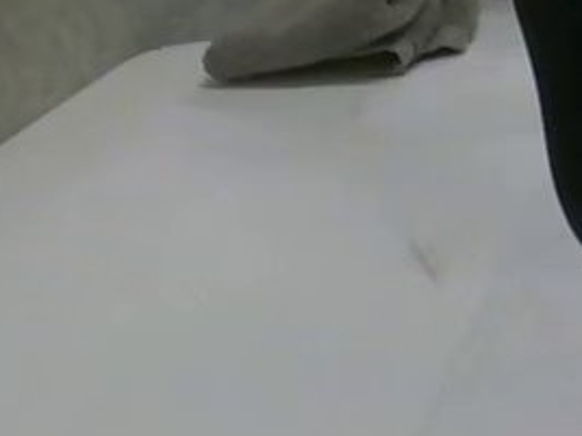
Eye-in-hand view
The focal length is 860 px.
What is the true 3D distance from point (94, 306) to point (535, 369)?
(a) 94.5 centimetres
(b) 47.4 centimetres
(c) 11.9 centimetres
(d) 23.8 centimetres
d
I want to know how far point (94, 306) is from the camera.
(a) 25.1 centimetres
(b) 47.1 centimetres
b
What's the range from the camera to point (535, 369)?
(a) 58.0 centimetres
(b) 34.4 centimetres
b
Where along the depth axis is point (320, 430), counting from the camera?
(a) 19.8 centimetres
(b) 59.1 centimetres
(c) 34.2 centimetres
c
